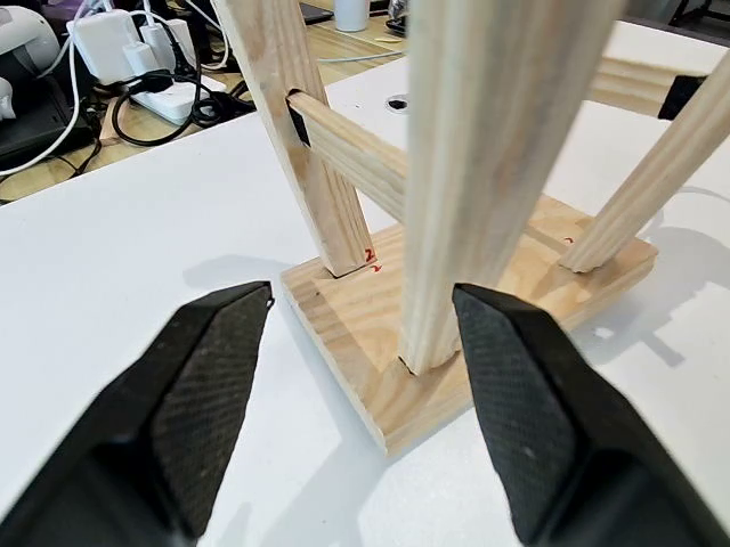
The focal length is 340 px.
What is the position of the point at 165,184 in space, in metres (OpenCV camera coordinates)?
(-0.205, -0.103, 0.362)

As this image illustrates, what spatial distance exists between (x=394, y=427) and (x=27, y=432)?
0.712 ft

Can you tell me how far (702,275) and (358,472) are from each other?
318 mm

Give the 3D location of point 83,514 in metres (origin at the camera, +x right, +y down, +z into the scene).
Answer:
(-0.038, 0.031, 0.046)

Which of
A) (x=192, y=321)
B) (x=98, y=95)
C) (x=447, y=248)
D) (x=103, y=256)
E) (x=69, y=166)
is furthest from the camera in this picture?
(x=98, y=95)

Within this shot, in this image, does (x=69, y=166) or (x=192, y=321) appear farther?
(x=69, y=166)

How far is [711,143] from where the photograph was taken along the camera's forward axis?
0.160 metres

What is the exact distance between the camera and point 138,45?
45.7 centimetres

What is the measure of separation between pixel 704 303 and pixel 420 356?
25.4 cm

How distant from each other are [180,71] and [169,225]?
0.298 m

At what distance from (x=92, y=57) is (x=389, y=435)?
59.5cm

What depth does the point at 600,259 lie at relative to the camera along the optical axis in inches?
8.20

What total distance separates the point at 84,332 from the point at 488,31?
29.9cm

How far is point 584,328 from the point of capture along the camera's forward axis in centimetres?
25.1

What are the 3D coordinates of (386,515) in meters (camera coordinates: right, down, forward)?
(0.012, 0.120, 0.179)

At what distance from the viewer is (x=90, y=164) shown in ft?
1.307

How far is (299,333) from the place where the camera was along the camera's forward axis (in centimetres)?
24.9

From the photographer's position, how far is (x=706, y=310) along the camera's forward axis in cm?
26.2

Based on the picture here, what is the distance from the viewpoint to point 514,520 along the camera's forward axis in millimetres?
67

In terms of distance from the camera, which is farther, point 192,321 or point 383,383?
point 383,383

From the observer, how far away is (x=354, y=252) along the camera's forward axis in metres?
0.239

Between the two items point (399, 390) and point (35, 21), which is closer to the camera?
point (399, 390)

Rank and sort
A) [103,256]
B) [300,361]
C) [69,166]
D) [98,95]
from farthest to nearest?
[98,95] → [69,166] → [103,256] → [300,361]
